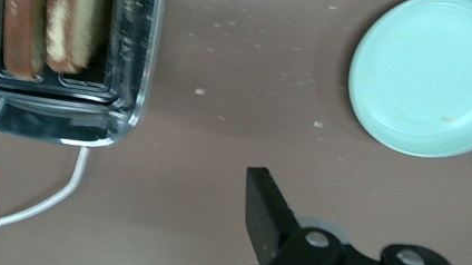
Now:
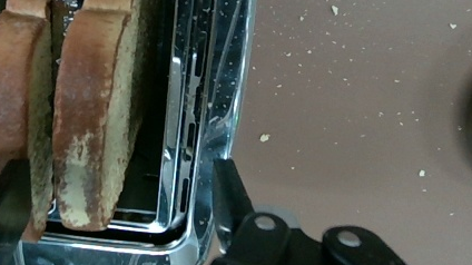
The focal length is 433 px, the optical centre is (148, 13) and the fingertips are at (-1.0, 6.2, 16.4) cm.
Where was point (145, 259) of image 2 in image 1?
[95, 116]
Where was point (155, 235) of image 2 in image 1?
[102, 101]
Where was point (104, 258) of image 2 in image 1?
[69, 116]
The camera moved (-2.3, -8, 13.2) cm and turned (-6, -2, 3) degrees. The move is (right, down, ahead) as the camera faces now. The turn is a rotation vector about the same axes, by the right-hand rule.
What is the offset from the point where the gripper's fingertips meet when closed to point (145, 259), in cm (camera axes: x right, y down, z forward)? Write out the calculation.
Match in image 1: (95, 116)
Lens distortion: small
With the camera's turn undone = (95, 116) rotated by (6, 2, -3) degrees = (115, 71)
Parallax in y = 71 - 259 = -188 px
Pixels from centre = 71 - 13 = 58 px
Depth = (focal length · move down - pixels from centre · move ahead) / parallax = (433 · (-8) - 58 · 13.2) / (-188) = (-3464 - 765.6) / (-188) = -4229.6 / (-188) = 22.5 cm
Right of the camera = (x - centre x) · depth / focal length = (145 - 148) · 22.5 / 433 = -0.2 cm
Down from the camera = (y - centre y) · depth / focal length = (259 - 13) · 22.5 / 433 = 12.8 cm
Offset = (right, down, depth) - fingertips = (-0.2, 12.8, 22.5) - (-1.0, 6.2, 16.4) = (0.8, 6.6, 6.1) cm
Would closing now pinch that exact spot? no
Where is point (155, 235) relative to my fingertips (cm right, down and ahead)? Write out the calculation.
Match in image 1: (102, 101)
Lens distortion: small
With the camera's turn undone = (102, 101) rotated by (6, 2, -3) degrees = (121, 56)
Parallax in y = 56 - 235 = -179 px
Pixels from centre = 56 - 13 = 43 px
Depth = (focal length · move down - pixels from centre · move ahead) / parallax = (433 · (-8) - 43 · 13.2) / (-179) = (-3464 - 567.6) / (-179) = -4031.6 / (-179) = 22.5 cm
Right of the camera = (x - centre x) · depth / focal length = (155 - 148) · 22.5 / 433 = 0.4 cm
Down from the camera = (y - centre y) · depth / focal length = (235 - 13) · 22.5 / 433 = 11.5 cm
Offset = (right, down, depth) - fingertips = (0.4, 11.5, 22.5) - (-1.0, 6.2, 16.4) = (1.4, 5.3, 6.1) cm
Would closing now pinch that exact spot? no
